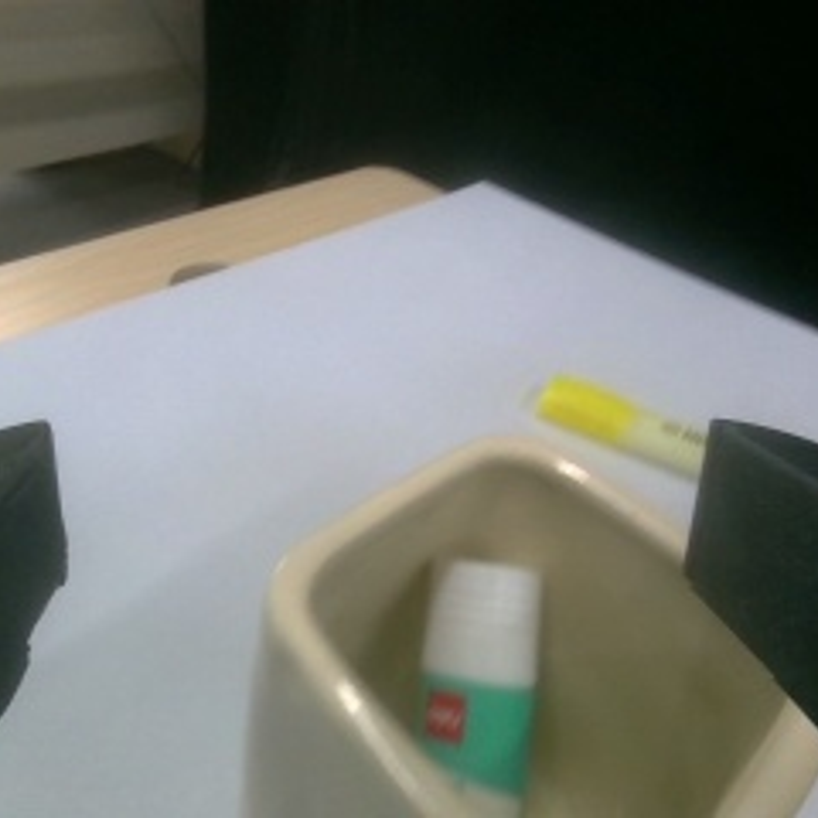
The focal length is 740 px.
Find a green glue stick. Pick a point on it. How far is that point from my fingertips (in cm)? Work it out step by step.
Where the fingertips would meet: at (367, 458), depth ≈ 11.4 cm
Green glue stick: at (482, 639), depth ≈ 15.9 cm
Ahead = object depth - fingertip depth = 15.9 - 11.4 = 4.5 cm
Right of the fingertips ≈ 2.9 cm
Down from the fingertips ≈ 4.2 cm
Total distance = √(ahead² + right² + down²) = √(4.5² + 2.9² + 4.2²) = 6.8 cm
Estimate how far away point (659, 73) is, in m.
0.763
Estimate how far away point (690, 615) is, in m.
0.146
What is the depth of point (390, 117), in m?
1.224
